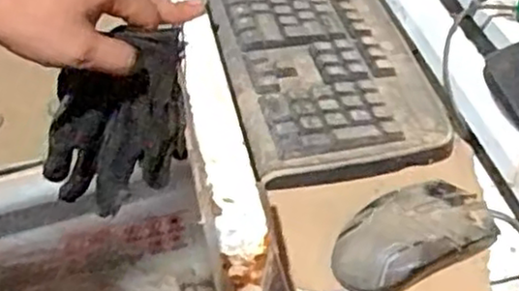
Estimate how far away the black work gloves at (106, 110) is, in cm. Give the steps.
Endpoints: (114, 28), (114, 215)
Real span ≈ 14.7 cm
Apparent span = 215 - 28 = 187 px
Focal length ≈ 690 px
Distance = focal length * real span / apparent span = 690 * 14.7 / 187 = 54.2 cm
